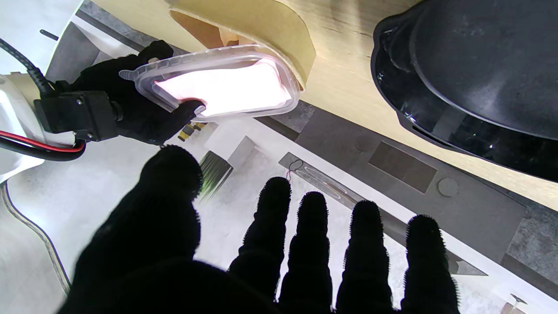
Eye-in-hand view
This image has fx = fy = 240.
Which is closer: pixel (277, 20), pixel (194, 75)?
Answer: Pixel (277, 20).
Estimate how far pixel (455, 212) lies from pixel (505, 108) in the physical scene.
Answer: 32.3 cm.
Would you say pixel (455, 212) sits under 80 cm away from the camera? Write 1 for yes and 0 for no.
Answer: 1
Next, the distance between pixel (277, 20) and pixel (194, 75).
Answer: 10.4 cm.
Need depth of pixel (115, 51) from the camera.
Answer: 79.3 cm.
does pixel (114, 97) sit closer to the lens than pixel (505, 108) does
Write 1 for yes and 0 for no.
Answer: 0
How far from the camera would you say pixel (192, 38) is?
Answer: 43.5 cm.
